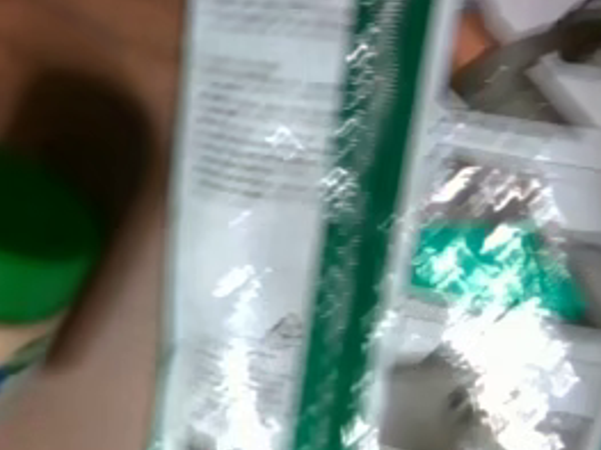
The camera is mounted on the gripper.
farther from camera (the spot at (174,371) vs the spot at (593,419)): the spot at (174,371)
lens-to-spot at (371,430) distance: 215 mm
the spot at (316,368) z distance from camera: 217 mm
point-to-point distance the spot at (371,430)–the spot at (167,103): 116 mm
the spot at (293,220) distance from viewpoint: 210 mm
